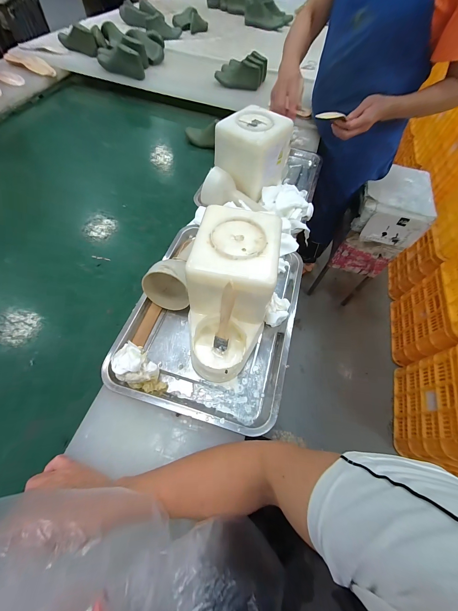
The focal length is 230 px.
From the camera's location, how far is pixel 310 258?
1.342m

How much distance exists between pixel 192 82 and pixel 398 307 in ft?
5.033

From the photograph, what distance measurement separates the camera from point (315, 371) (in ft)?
3.816

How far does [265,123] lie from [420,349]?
1173mm

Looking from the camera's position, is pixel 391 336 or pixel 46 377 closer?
pixel 46 377

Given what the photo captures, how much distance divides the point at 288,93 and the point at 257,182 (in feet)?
0.818

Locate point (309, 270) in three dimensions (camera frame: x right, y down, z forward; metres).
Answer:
(0.506, -0.220, 1.467)

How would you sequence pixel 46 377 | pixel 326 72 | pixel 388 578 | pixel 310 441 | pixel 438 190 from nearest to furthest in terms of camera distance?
pixel 388 578, pixel 46 377, pixel 326 72, pixel 310 441, pixel 438 190

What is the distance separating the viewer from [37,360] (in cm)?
44.5

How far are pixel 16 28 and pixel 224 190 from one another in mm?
2065

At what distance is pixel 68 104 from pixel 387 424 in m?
1.908

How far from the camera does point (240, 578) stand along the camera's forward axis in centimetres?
21.6

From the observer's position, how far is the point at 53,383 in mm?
431

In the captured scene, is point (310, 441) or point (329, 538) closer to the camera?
point (329, 538)

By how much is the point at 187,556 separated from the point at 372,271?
1209mm

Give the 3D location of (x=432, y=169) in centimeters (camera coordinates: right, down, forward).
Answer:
(120.3, -80.4, 138.1)

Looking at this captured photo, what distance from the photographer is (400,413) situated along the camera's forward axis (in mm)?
1086

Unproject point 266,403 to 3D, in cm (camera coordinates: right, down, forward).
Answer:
(6.0, 15.9, 38.0)

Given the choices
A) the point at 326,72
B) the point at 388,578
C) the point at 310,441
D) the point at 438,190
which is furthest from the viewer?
the point at 438,190

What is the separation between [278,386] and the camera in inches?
15.13

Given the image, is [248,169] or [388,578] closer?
[388,578]

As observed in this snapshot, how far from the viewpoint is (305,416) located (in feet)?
3.540

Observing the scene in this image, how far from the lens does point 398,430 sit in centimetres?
104.9
